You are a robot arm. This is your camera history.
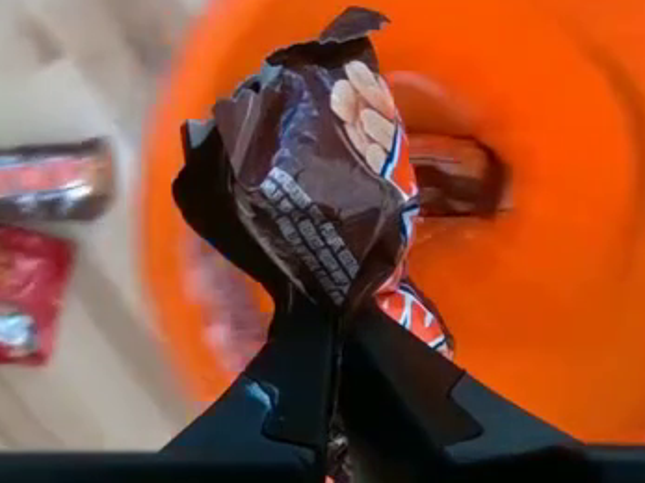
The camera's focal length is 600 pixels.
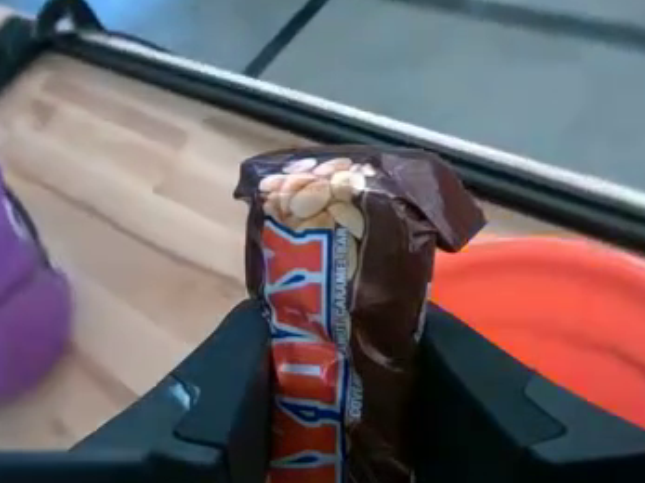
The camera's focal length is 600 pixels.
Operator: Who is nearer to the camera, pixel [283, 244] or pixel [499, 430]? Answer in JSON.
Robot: {"value": "pixel [499, 430]"}
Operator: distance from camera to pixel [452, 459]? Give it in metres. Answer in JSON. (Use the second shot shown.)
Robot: {"value_m": 0.079}
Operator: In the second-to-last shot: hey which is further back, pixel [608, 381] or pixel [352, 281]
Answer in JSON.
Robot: {"value": "pixel [608, 381]"}
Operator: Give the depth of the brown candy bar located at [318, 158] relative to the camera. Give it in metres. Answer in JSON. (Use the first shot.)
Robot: {"value_m": 0.091}
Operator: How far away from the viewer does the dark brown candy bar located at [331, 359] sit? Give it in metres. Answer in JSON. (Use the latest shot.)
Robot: {"value_m": 0.086}
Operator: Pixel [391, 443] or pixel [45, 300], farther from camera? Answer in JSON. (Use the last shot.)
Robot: {"value": "pixel [45, 300]"}
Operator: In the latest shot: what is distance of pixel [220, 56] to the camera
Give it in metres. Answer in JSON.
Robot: {"value_m": 2.000}
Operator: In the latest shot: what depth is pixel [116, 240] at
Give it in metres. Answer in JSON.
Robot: {"value_m": 0.477}
